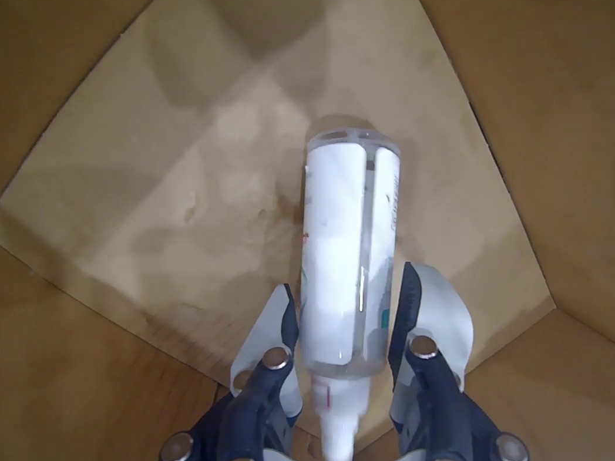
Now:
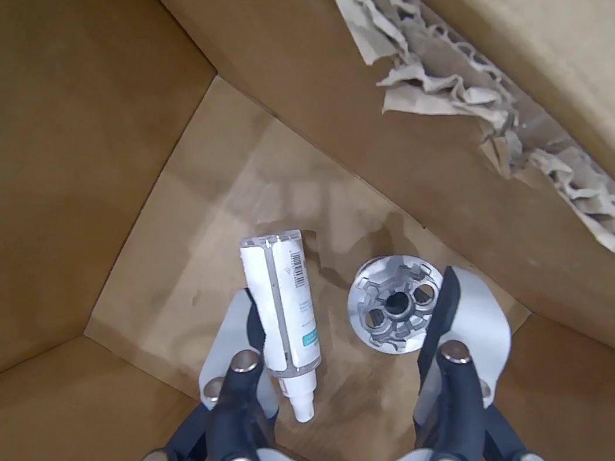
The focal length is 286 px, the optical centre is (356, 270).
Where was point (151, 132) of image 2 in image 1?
out of view
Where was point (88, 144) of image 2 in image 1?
out of view
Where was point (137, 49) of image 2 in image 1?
out of view
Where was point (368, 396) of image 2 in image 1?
hidden
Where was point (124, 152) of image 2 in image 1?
out of view
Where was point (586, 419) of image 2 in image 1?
out of view
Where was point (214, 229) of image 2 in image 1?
[246, 108]
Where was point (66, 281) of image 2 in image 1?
out of view
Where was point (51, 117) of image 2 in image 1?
out of view
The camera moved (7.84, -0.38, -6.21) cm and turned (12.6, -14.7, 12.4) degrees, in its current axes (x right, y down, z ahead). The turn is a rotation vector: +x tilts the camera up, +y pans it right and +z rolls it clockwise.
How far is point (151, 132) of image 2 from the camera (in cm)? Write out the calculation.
Same point in image 1: out of view, so can't triangulate
Depth by eye ≈ 16.0 cm
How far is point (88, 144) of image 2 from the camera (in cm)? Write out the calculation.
Same point in image 1: out of view, so can't triangulate
Depth by eye ≈ 12.8 cm
